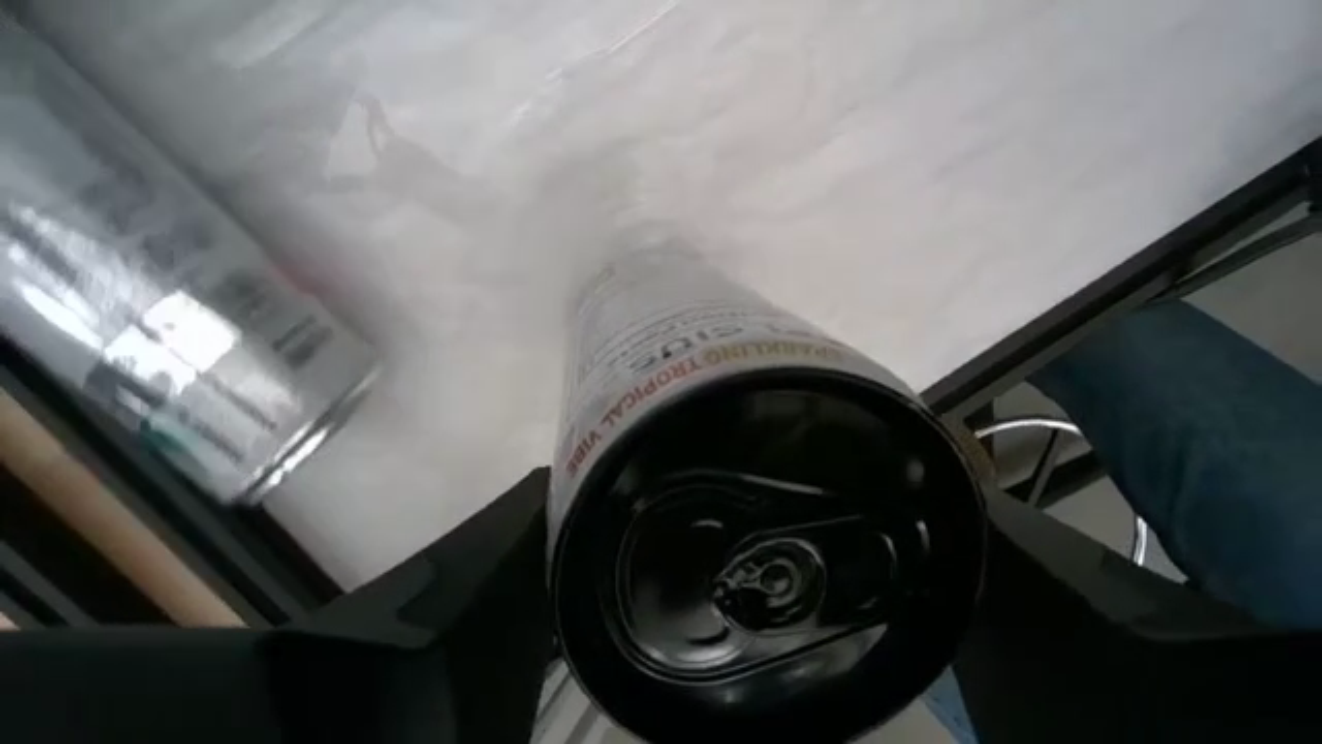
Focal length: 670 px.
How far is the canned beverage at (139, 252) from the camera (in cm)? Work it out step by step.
Real size ≈ 5.5 cm
Edges: (39, 360), (197, 191)
Size in pixels = sqrt((197 - 39)^2 + (360 - 191)^2) = 231 px
Distance = focal length * real size / size in pixels = 670 * 5.5 / 231 = 16.0 cm
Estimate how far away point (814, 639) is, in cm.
8.5
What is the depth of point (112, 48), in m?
0.189
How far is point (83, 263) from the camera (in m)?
0.154
